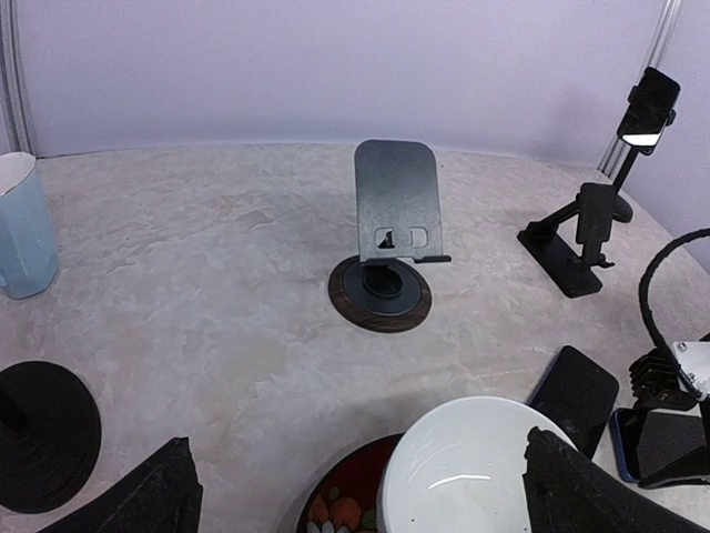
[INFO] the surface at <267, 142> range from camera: 22.8 inches
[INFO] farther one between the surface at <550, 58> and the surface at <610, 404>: the surface at <550, 58>
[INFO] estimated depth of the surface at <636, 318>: 15.4 inches
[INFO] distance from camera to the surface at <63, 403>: 7.9 inches
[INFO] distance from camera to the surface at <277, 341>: 11.5 inches
